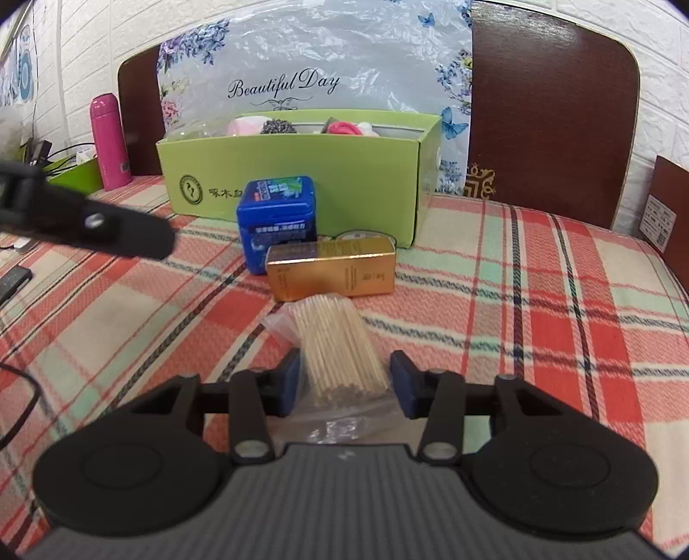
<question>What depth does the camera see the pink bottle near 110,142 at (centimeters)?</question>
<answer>44 cm</answer>
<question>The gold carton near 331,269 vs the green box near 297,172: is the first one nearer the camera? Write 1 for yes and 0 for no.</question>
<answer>1</answer>
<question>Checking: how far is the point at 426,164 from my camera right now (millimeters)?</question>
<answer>238 mm</answer>
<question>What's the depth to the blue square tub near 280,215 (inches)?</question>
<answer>8 in</answer>
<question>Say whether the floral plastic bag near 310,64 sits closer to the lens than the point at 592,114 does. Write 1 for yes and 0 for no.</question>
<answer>0</answer>
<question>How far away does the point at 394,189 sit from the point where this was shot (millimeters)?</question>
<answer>224 mm</answer>
